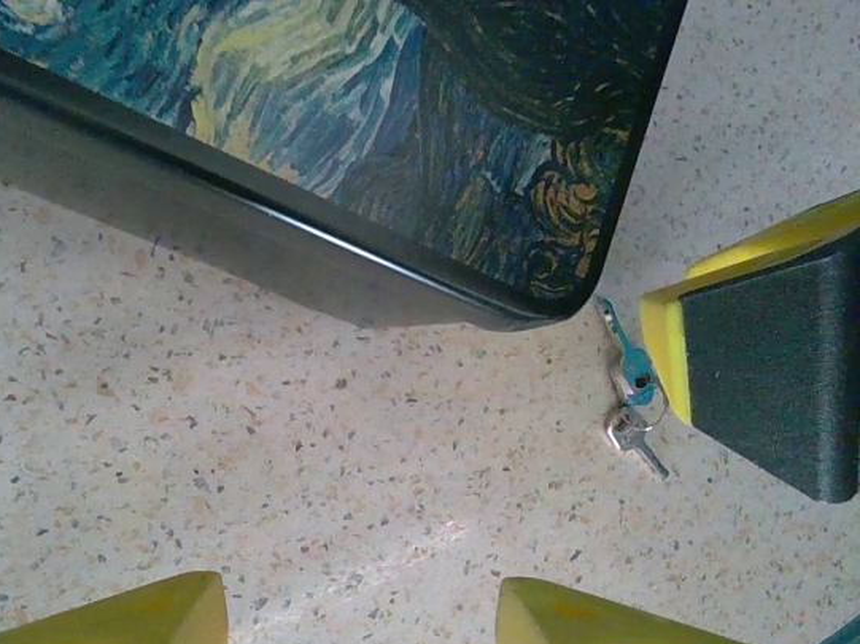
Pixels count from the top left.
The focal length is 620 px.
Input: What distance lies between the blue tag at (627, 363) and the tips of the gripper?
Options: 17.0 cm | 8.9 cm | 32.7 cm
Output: 17.0 cm
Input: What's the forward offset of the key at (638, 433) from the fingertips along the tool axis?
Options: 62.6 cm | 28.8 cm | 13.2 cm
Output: 13.2 cm
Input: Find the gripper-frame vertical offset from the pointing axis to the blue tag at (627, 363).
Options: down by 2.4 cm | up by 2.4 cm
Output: down by 2.4 cm
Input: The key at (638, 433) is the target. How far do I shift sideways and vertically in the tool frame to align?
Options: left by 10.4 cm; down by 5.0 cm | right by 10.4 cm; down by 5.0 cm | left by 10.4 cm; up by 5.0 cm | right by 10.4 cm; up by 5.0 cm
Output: right by 10.4 cm; down by 5.0 cm
